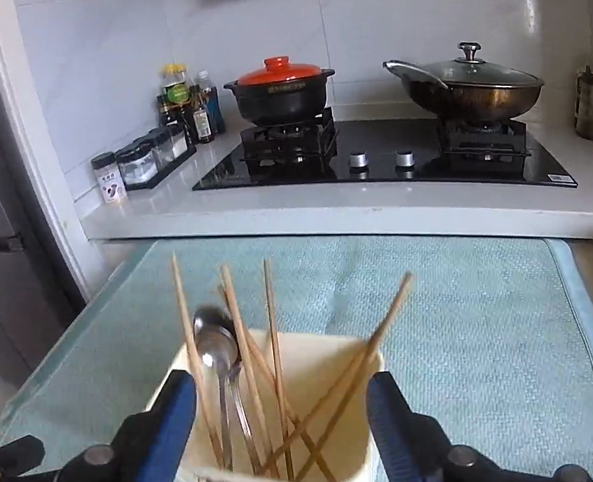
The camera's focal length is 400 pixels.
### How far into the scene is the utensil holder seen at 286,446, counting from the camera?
279 mm.

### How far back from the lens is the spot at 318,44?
1032 mm.

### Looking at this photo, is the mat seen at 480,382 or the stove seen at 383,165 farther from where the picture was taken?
The stove.

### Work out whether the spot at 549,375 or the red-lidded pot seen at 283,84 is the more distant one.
The red-lidded pot seen at 283,84.

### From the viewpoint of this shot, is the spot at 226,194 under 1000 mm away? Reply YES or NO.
YES.

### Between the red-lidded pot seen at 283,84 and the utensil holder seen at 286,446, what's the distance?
701 mm.

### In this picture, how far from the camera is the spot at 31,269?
833 mm.

